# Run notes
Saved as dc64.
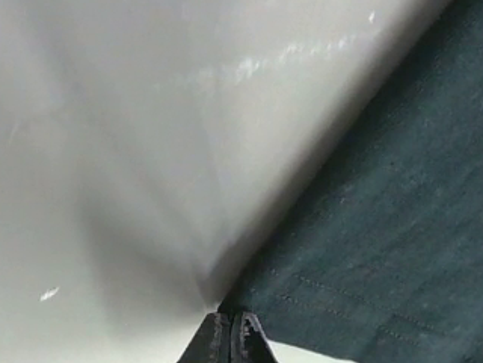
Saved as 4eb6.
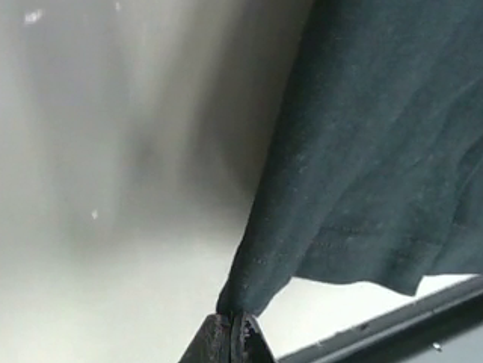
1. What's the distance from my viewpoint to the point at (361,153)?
~187 millimetres.
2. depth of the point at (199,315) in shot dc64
~150 millimetres.
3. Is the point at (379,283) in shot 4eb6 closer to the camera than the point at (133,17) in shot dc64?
No.
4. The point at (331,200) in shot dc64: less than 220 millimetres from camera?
Yes.
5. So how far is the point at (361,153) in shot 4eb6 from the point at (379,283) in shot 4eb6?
~68 millimetres.
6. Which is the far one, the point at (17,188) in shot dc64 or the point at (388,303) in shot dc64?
The point at (388,303) in shot dc64.
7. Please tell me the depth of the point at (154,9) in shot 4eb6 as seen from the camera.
~136 millimetres.
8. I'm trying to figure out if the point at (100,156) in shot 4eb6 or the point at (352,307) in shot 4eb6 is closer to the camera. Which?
The point at (100,156) in shot 4eb6.
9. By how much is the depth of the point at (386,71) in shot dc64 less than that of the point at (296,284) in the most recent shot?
86 millimetres.
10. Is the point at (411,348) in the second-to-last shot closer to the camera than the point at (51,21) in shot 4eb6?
No.
